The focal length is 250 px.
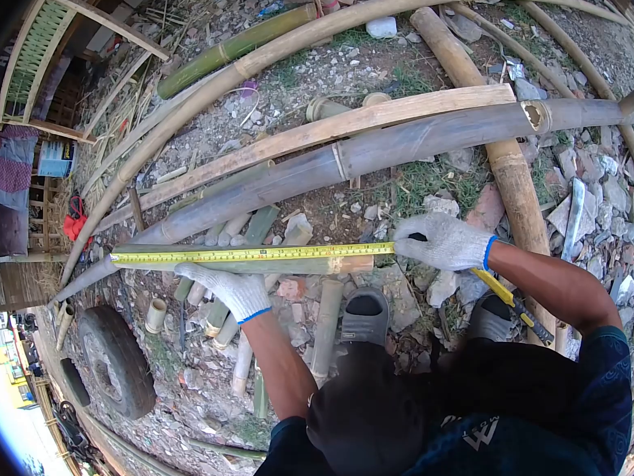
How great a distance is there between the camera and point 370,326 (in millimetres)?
507

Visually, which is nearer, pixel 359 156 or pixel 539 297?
pixel 539 297

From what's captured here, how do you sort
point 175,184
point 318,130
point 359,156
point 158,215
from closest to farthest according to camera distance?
1. point 359,156
2. point 318,130
3. point 175,184
4. point 158,215

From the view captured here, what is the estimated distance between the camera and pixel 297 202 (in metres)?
0.613

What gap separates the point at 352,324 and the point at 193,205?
0.448m

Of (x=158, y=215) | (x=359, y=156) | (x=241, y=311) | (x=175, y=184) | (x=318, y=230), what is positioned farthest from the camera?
(x=158, y=215)

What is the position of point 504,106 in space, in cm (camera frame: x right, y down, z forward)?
(34.8, -24.8, 32.3)

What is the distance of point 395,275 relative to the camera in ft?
1.780

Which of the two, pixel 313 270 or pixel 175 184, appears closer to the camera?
pixel 313 270

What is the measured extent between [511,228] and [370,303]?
1.199ft

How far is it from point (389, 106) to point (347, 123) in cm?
9.7

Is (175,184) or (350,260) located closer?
(350,260)

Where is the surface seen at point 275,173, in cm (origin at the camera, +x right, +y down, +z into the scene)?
(-8.0, -12.3, 46.7)

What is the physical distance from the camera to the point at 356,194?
22.55 inches

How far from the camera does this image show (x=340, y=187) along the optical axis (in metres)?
0.588

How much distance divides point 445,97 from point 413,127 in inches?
4.95

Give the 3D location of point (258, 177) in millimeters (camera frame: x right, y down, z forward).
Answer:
(-116, -118, 474)

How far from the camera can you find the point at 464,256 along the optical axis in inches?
11.16

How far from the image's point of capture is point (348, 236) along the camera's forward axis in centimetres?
58.3

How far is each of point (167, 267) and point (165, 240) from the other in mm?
257

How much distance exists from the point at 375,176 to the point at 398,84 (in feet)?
0.852

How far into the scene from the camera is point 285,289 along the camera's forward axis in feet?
1.904

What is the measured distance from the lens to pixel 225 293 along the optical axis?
0.350m
